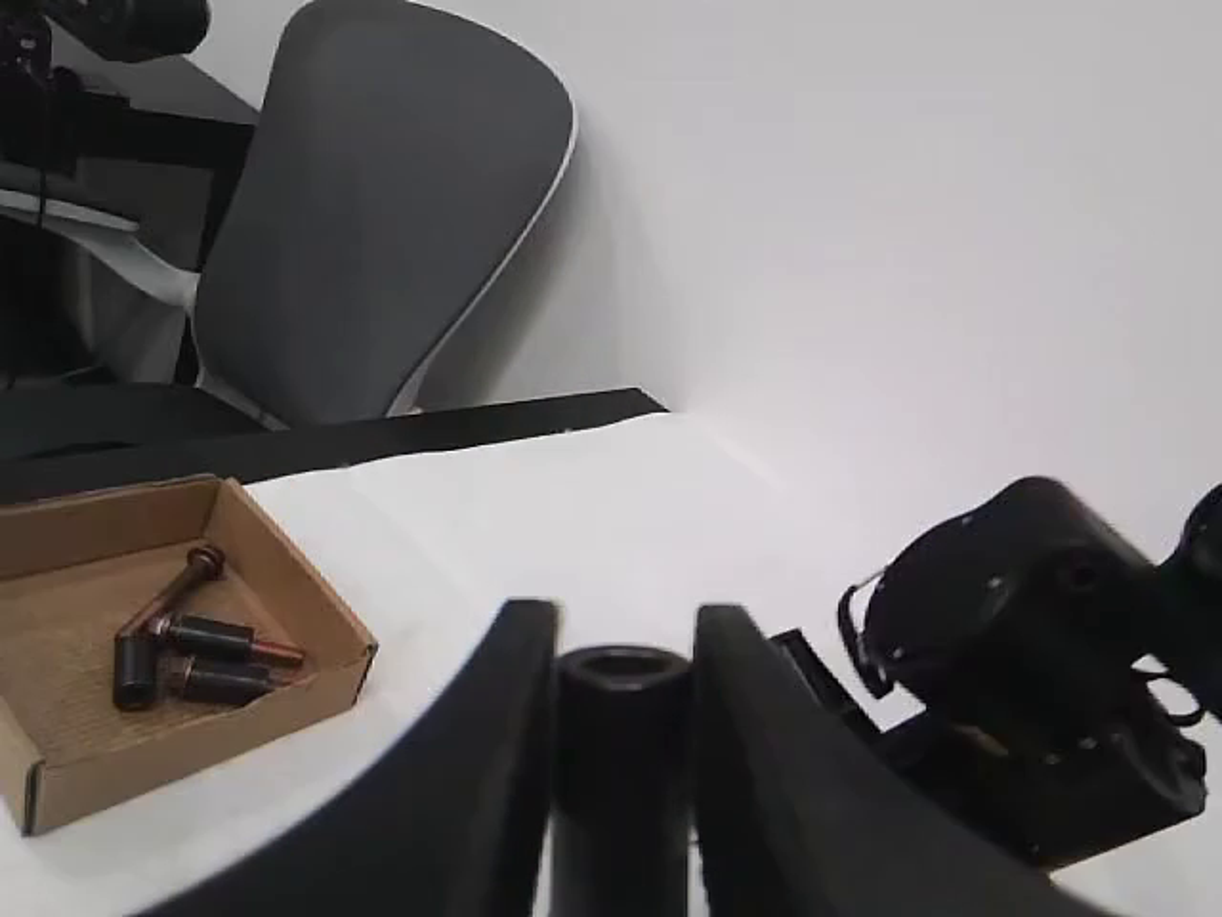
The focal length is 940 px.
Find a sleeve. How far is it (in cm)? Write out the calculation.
Location: (621, 767)
Opposite edges: (555, 780), (687, 783)
Apparent size = √((687 − 555)² + (783 − 780)²) = 132 px
Real size ≈ 1.5 cm
Distance = focal length × real size / apparent size = 940 × 1.5 / 132 = 10.7 cm
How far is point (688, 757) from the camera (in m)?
0.106
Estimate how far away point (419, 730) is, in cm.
8.4
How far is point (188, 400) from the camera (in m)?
1.185
